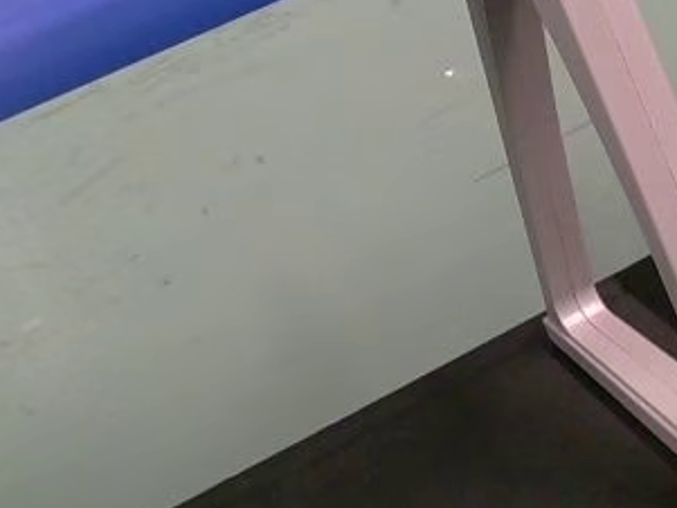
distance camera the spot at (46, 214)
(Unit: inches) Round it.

About 25 in from the camera.

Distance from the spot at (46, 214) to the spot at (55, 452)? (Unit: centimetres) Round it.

That's roughly 19 cm.

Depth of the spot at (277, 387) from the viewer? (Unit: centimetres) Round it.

Looks like 72 cm.

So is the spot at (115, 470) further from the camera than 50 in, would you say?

No.

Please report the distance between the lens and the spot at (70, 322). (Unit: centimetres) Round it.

Looks like 67 cm.

